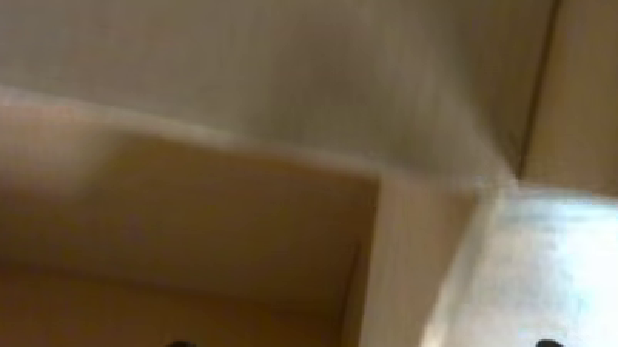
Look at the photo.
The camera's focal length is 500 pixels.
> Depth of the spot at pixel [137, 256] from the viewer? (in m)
About 0.227 m.
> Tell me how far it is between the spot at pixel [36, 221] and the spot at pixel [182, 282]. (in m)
About 0.065 m.
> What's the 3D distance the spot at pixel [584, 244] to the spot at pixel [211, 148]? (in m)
About 0.158 m.
